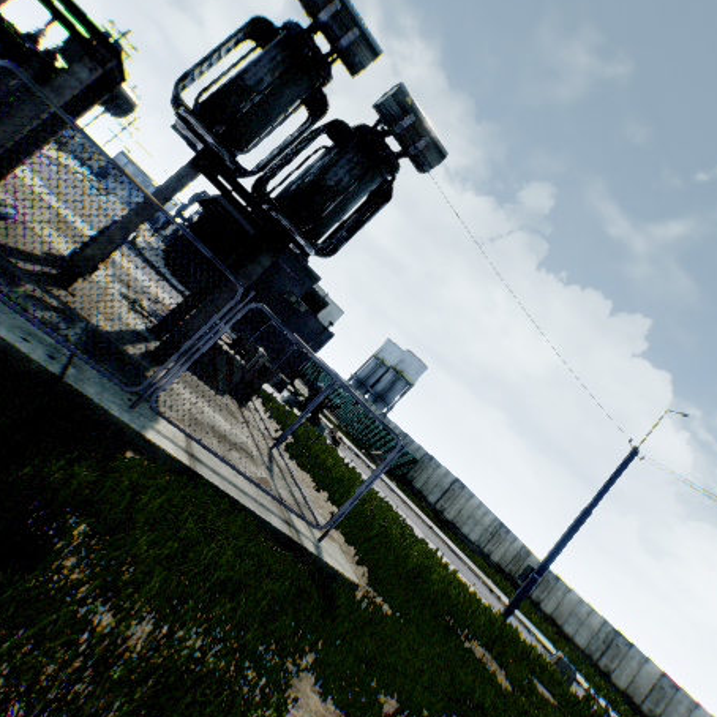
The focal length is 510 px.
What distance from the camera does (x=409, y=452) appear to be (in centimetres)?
4336

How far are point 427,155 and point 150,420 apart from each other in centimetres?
755

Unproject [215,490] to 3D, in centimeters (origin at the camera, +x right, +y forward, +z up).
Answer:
(-189, 722, -176)

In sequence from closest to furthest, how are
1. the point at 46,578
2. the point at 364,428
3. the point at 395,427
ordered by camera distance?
1. the point at 46,578
2. the point at 364,428
3. the point at 395,427

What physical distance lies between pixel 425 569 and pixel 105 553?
28.2 ft

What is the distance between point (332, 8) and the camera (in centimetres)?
909

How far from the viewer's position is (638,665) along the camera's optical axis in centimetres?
3405

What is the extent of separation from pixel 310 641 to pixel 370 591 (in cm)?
358

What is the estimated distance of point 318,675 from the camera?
516 cm

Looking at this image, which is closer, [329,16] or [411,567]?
[329,16]

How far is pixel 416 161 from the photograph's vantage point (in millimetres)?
10828

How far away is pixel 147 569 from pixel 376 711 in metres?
2.79

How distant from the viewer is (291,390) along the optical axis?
105 ft

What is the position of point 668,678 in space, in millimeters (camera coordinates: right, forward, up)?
(20526, 32407, -20959)

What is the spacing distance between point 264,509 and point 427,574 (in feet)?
17.8

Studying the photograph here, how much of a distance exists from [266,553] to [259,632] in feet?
5.24

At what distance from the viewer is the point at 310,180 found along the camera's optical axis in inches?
413

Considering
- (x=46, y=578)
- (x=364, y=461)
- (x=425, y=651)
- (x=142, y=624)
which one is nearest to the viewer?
(x=46, y=578)

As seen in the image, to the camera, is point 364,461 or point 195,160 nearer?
point 195,160

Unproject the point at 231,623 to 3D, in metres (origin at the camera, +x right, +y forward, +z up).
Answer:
(-1.08, 4.73, -2.31)

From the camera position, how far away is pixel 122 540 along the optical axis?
13.8 ft

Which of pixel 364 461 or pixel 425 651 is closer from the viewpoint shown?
pixel 425 651

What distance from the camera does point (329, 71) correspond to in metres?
10.2
